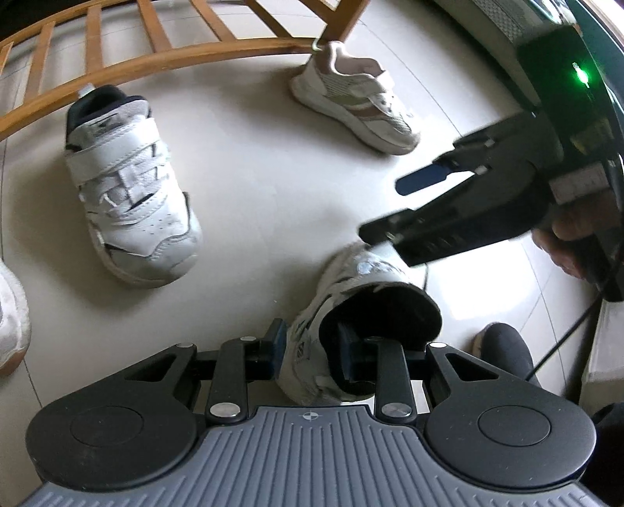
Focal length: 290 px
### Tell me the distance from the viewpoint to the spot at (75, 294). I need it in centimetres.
15.9

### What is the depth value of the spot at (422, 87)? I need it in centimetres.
39.4

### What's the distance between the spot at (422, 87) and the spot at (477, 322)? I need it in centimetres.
36.1

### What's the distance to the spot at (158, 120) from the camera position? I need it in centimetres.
21.8

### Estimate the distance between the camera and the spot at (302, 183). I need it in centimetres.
25.1

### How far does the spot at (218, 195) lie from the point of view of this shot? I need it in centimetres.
21.9

